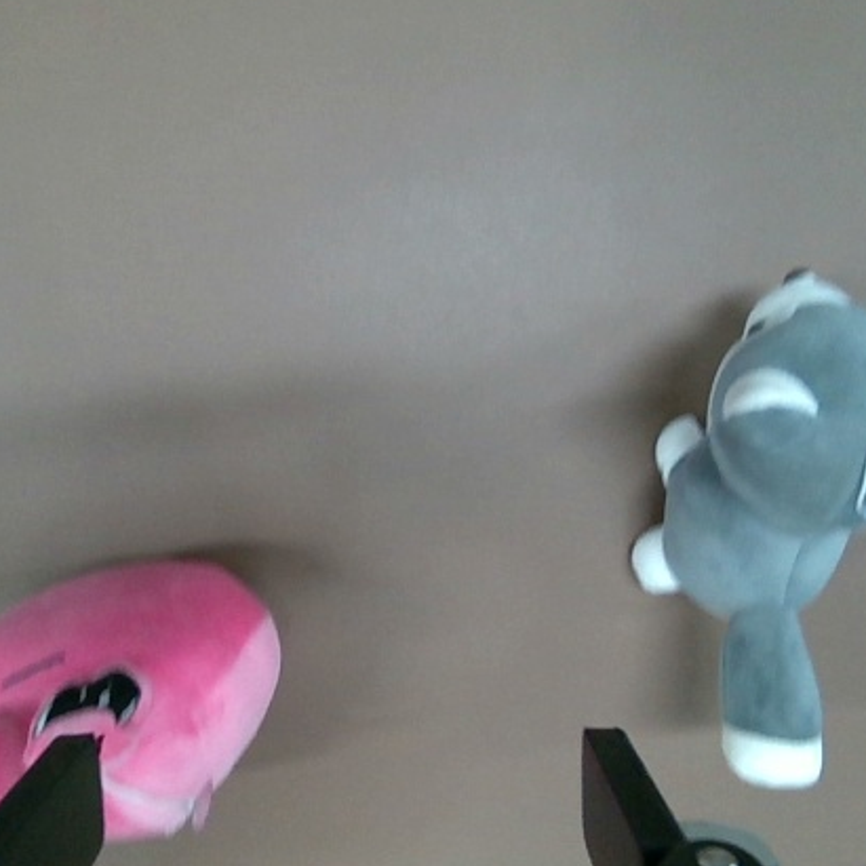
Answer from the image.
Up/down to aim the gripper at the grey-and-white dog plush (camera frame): Up.
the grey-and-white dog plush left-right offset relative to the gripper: Right 8 inches.
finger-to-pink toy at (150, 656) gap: 10 inches.
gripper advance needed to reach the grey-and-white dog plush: 8 inches.
